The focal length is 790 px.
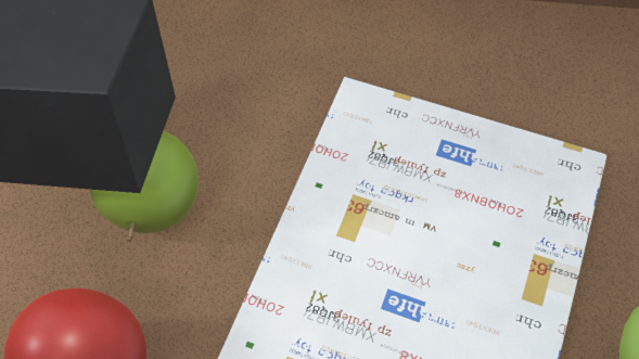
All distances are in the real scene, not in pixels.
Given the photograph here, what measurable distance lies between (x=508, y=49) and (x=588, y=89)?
58 millimetres

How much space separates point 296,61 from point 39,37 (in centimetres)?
19.8

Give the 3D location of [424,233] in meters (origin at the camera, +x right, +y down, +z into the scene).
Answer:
(0.059, 0.030, 0.446)

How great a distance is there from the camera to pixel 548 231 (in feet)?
1.475

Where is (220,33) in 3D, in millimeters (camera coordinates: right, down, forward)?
(-68, -100, 541)

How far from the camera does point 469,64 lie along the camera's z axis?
533 mm

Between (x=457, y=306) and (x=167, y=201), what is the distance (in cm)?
16.4

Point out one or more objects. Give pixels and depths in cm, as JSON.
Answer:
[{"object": "box", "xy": [49, 89], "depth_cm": 34.7}]

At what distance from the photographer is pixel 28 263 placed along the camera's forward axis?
44.6 centimetres

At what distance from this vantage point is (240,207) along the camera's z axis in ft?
1.542

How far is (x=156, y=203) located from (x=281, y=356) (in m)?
0.104

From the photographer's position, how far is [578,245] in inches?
17.54

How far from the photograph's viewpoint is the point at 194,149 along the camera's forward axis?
491 millimetres

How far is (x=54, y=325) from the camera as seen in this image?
355mm

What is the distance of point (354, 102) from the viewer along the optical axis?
0.492 m
